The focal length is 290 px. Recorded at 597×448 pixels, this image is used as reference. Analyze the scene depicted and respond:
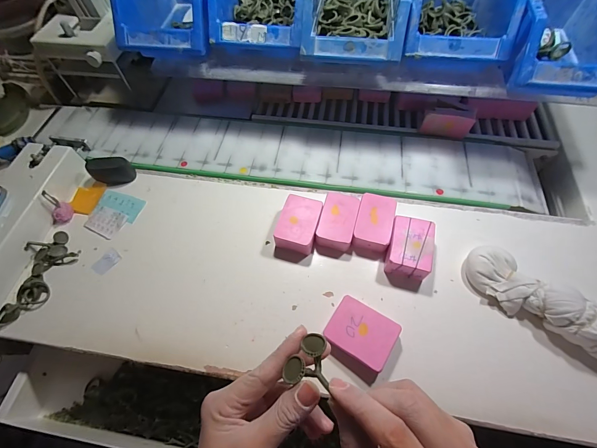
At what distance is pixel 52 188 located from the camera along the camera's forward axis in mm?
411

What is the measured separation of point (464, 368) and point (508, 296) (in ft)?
0.315

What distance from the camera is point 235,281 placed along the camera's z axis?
1.214 feet

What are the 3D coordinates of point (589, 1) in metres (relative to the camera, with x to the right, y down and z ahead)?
(0.381, -0.291, 0.385)

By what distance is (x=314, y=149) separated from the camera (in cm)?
46.5

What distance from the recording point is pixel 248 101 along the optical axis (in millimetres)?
526

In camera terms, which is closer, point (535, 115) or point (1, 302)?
point (1, 302)

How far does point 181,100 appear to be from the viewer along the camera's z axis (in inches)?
20.98

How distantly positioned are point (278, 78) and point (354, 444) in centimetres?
40.7

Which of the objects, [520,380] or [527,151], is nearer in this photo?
[520,380]

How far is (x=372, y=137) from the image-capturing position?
18.71 inches

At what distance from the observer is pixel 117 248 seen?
0.398 metres

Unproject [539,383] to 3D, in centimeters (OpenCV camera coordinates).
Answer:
(25.4, 16.8, 30.9)

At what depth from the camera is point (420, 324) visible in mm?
343

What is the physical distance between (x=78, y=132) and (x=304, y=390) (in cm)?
55.0

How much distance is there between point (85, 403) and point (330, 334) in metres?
0.363

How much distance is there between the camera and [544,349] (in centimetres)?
32.3

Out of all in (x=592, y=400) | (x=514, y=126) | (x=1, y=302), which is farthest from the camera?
(x=514, y=126)

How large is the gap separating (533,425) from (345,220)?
28.1cm

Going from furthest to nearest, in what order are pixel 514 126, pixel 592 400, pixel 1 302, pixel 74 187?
pixel 514 126, pixel 74 187, pixel 1 302, pixel 592 400

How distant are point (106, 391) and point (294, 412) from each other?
0.358 metres

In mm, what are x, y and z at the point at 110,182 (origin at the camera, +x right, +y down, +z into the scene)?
(-284, -63, 442)

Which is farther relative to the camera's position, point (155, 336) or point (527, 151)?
point (527, 151)
